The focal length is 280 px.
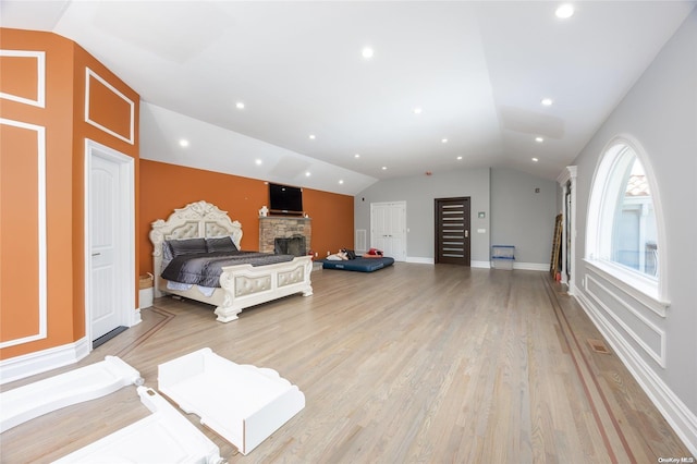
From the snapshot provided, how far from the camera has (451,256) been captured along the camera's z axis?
841 centimetres

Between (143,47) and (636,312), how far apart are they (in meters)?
4.88

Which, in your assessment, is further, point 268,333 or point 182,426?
point 268,333

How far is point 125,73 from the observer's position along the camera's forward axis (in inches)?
116

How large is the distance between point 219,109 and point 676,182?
4655 millimetres

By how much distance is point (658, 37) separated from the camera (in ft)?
6.02

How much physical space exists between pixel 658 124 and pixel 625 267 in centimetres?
187

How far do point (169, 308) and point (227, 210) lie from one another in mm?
2411

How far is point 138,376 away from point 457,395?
2.40 meters

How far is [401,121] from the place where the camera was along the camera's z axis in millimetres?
4301

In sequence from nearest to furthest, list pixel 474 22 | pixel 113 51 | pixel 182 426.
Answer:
1. pixel 182 426
2. pixel 474 22
3. pixel 113 51

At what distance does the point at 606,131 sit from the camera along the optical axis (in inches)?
123

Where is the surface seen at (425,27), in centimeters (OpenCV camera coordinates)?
(61, -162, 219)

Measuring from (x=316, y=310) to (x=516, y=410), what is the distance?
2.63m

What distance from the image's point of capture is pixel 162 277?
446 cm

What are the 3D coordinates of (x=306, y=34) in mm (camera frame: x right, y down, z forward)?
(-349, -1646, 2297)

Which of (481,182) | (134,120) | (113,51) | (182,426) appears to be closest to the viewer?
(182,426)

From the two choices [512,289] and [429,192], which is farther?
[429,192]

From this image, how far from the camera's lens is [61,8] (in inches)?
82.6

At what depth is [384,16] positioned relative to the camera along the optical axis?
207cm

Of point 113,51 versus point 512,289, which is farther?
point 512,289

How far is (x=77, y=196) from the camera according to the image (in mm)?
2484

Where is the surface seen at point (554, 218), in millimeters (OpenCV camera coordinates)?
(5338, -352, 7133)
